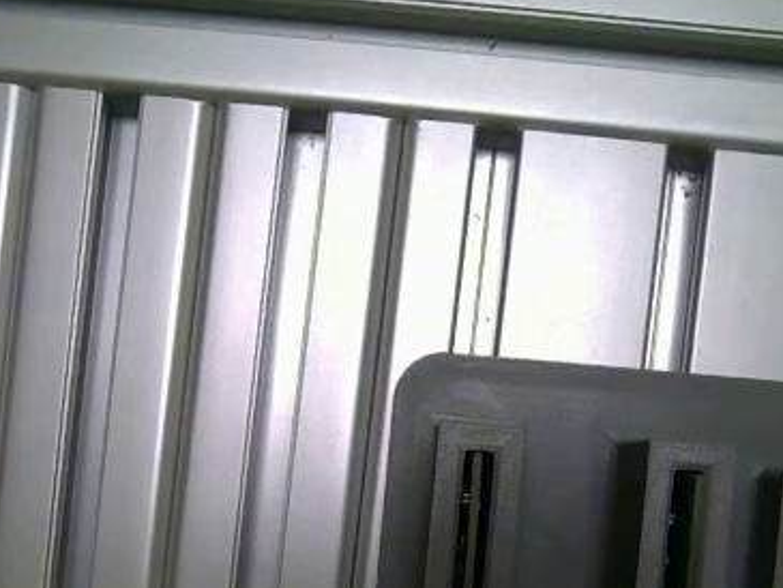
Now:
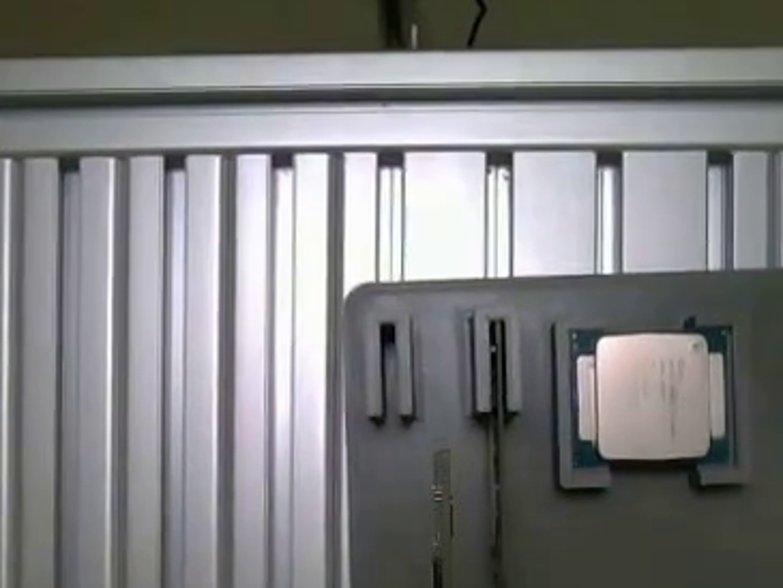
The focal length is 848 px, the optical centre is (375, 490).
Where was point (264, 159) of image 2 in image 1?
[279, 115]
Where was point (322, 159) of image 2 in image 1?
[379, 126]
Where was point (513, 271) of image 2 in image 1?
[692, 356]
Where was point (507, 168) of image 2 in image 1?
[696, 174]
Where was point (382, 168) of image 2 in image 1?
[480, 151]
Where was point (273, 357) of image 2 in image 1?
[257, 463]
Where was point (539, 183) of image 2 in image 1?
[754, 208]
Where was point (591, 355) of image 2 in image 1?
out of view
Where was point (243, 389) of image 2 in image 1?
[199, 514]
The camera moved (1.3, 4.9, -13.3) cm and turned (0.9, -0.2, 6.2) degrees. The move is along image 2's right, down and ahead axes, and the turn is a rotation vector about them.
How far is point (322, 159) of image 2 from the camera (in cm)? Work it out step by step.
In image 1: (379, 126)
Lens distortion: small
Corrected for the turn = (379, 126) rotated by (-0.9, 0.2, -6.2) degrees = (344, 143)
Shift in x = 344 - 322 = 22 px
Pixels from centre = 344 - 375 = -31 px
Depth = (focal length * move right - pixels from centre * move ahead) / shift = (848 * 1.3 - (-31) * (-13.3)) / 22 = (1102.4 - 412.3) / 22 = 690.1 / 22 = 31.4 cm
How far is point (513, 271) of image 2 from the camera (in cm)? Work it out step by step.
In image 1: (692, 356)
Lens distortion: small
Corrected for the turn = (692, 356) rotated by (-0.9, 0.2, -6.2) degrees = (679, 336)
Shift in x = 679 - 513 = 166 px
Pixels from centre = 679 - 375 = 304 px
Depth = (focal length * move right - pixels from centre * move ahead) / shift = (848 * 1.3 - 304 * (-13.3)) / 166 = (1102.4 - (-4043.2)) / 166 = 5145.6 / 166 = 31.0 cm
